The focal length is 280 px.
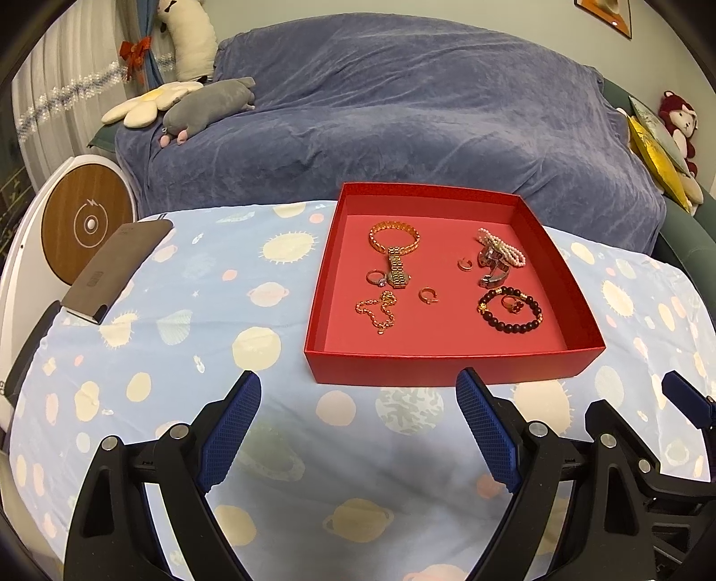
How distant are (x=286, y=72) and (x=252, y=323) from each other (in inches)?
50.83

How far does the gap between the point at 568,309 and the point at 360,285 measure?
0.21 meters

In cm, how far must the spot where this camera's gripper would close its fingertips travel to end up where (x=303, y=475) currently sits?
9.8

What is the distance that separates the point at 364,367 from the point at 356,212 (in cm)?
23.5

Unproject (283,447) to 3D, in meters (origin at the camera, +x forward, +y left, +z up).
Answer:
(0.174, 0.055, -0.105)

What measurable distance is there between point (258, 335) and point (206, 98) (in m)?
1.08

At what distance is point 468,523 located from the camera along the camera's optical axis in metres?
0.13

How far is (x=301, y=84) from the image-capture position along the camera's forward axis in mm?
902

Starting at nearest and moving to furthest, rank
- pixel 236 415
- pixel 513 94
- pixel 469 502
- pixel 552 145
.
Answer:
1. pixel 236 415
2. pixel 469 502
3. pixel 552 145
4. pixel 513 94

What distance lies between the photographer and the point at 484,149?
63.7 cm

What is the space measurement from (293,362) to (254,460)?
0.09 metres

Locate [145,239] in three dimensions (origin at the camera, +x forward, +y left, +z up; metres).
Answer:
(0.333, 0.336, 0.097)

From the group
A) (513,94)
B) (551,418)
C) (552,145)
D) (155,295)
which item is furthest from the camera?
(513,94)

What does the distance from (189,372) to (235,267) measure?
0.14 meters

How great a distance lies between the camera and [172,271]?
0.983 ft

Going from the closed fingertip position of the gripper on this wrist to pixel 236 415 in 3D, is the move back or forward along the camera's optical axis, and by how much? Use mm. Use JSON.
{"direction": "back", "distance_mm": 50}

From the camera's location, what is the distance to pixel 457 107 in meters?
0.80

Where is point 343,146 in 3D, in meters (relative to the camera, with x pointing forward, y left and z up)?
(0.686, 0.045, 0.427)

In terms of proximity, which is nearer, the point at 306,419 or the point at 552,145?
the point at 306,419

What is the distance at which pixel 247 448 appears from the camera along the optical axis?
0.561ft

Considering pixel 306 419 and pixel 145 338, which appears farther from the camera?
pixel 145 338

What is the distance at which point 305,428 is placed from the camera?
184 millimetres

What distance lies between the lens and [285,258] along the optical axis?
0.998 ft

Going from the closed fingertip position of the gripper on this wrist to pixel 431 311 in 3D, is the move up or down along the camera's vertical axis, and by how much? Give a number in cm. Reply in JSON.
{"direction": "up", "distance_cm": 2.5}

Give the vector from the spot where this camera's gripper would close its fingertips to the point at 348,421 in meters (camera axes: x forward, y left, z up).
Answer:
(0.057, 0.008, -0.053)

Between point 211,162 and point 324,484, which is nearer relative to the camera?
point 324,484

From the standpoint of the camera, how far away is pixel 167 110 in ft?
2.33
